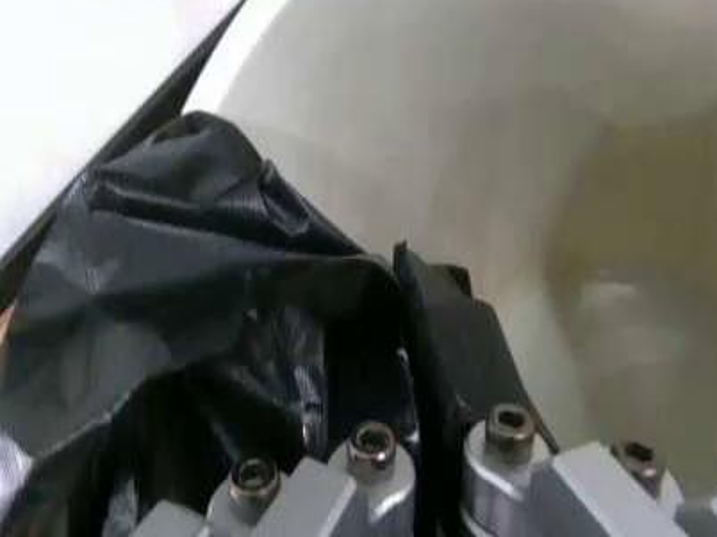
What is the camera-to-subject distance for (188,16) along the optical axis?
1.656ft

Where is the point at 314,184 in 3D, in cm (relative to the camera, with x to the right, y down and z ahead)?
(-1.6, -2.2, 20.1)

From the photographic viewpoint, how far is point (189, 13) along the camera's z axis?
1.652ft

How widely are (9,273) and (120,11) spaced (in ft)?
1.106

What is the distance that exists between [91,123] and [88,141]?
22 millimetres

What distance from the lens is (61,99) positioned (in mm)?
518

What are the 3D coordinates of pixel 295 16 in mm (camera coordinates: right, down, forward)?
(-19, -54, 167)

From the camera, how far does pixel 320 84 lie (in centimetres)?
18.3

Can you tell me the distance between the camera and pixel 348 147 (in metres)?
0.199

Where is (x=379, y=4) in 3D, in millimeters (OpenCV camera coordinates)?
(6, -59, 173)

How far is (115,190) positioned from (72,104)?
442 millimetres

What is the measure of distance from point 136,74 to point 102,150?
0.277ft

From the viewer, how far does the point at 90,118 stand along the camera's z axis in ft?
1.798

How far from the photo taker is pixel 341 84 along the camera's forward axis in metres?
0.185

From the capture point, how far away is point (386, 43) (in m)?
0.182

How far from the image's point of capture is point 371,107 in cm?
19.4
